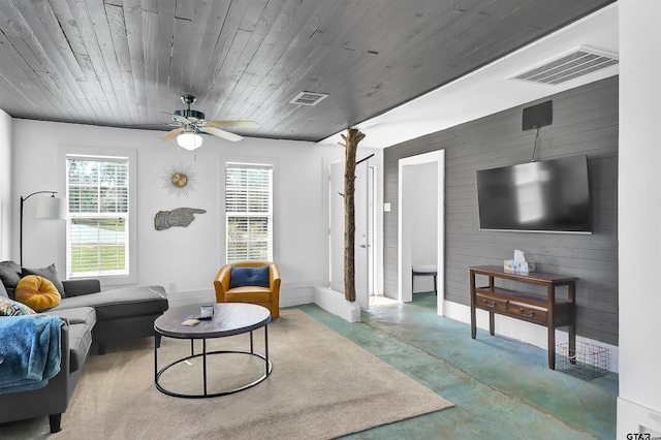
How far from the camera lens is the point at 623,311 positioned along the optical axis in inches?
85.7

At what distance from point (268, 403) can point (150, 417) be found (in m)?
0.77

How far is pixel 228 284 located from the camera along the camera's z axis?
206 inches

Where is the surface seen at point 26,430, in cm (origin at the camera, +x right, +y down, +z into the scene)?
(-188, 130, 251)

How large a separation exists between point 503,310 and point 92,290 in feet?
14.3

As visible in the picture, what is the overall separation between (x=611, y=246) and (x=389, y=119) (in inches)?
101

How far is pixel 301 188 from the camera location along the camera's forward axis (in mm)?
6297

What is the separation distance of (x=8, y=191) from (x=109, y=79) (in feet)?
7.72

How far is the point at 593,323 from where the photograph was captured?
11.7 feet

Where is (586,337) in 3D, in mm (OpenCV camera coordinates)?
(2279, 1045, 3625)

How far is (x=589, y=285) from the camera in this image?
142 inches

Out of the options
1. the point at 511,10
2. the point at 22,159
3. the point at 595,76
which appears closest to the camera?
the point at 511,10

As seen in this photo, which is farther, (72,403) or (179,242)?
(179,242)

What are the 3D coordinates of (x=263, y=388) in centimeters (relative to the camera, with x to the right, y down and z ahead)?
(-51, 129, 309)

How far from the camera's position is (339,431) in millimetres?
2473

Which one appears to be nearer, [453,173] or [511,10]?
[511,10]

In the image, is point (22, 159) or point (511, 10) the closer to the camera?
point (511, 10)

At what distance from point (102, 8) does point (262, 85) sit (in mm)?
1494

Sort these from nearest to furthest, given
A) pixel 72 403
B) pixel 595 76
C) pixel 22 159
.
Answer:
pixel 72 403 < pixel 595 76 < pixel 22 159

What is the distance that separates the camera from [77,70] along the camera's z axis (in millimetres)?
3240

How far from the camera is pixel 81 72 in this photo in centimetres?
329

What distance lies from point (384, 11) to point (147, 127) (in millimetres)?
4014

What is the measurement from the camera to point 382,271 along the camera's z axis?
6.65 metres
